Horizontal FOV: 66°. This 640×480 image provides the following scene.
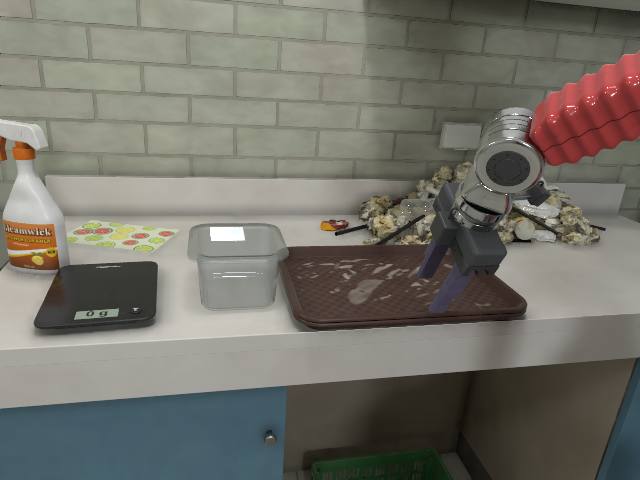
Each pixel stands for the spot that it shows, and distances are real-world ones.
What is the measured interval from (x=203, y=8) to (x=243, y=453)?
36.95 inches

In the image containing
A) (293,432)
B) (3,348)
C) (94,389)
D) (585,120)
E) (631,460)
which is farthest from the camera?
(293,432)

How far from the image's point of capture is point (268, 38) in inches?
45.85

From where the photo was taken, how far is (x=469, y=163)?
1.318 meters

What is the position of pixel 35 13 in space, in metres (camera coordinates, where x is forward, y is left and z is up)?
(1.050, 0.606, 0.483)

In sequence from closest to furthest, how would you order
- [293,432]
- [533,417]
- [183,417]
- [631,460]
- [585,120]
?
[585,120] < [183,417] < [631,460] < [533,417] < [293,432]

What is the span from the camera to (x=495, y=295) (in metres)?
0.914

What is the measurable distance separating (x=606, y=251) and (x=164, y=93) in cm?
113.4

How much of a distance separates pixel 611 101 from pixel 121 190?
105.6cm

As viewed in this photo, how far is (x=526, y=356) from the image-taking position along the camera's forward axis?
35.03 inches

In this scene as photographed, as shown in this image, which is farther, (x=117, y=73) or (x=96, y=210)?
(x=96, y=210)

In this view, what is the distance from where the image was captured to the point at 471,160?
54.70 inches

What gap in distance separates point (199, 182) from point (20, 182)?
0.446 meters

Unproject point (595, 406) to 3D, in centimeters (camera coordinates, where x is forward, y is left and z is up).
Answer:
(112.1, -62.7, -37.9)

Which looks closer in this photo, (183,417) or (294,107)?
(183,417)

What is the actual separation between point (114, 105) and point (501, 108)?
998 millimetres

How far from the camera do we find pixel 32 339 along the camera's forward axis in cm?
70.5

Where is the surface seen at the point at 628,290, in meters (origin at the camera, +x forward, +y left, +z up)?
(1.002, -0.627, -0.103)

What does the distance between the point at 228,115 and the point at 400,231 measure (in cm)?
50.4

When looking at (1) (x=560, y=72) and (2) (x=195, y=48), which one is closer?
(2) (x=195, y=48)

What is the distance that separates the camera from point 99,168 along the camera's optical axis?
3.904ft

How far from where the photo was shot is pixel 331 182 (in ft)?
4.281

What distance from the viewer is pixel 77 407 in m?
0.759
